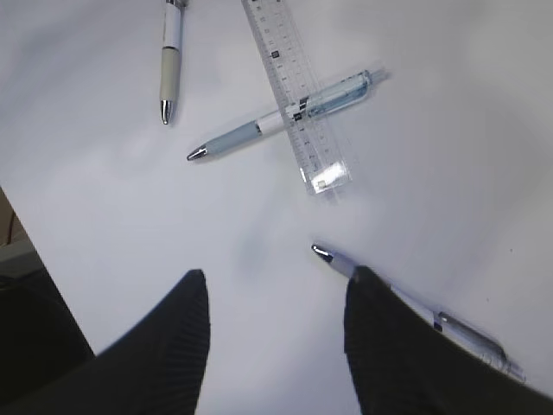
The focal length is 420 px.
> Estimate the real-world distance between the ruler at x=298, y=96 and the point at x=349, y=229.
Measured point to point, the ruler at x=298, y=96 and the point at x=349, y=229 are 9.9 centimetres apart.
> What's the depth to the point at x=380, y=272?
The camera sees the point at x=380, y=272 at a depth of 28.3 centimetres.
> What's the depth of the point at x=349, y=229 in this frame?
Along the camera's viewing axis, the point at x=349, y=229 is 28.8 centimetres out.
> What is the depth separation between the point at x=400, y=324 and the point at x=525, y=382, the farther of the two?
Along the depth axis, the point at x=525, y=382 lies beyond the point at x=400, y=324 by 17.8 centimetres.
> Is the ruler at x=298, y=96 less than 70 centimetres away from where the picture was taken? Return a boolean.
true
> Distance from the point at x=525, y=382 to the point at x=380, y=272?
Measured point to point, the point at x=380, y=272 and the point at x=525, y=382 are 10.8 centimetres apart.
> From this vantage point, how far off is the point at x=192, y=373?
The point at x=192, y=373 appears at a camera distance of 10.0 centimetres.
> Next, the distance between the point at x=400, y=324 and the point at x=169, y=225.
The Euclidean distance from the point at x=400, y=324 to the point at x=169, y=225 measures 24.1 centimetres.
